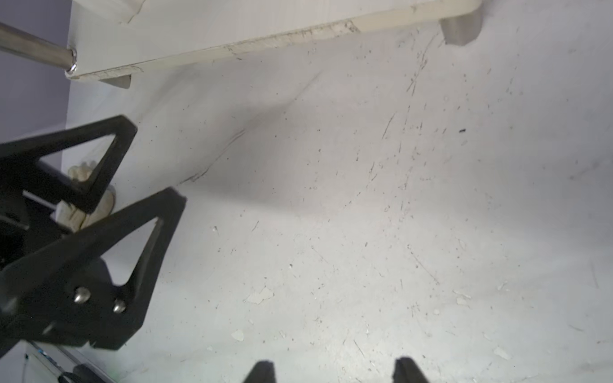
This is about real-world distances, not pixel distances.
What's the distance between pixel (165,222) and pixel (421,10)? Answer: 185mm
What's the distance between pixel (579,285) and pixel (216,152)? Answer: 331mm
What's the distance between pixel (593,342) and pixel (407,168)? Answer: 146mm
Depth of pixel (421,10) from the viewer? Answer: 169mm
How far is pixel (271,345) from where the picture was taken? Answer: 282mm
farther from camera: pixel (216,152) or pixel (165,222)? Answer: pixel (216,152)
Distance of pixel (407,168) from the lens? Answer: 224mm
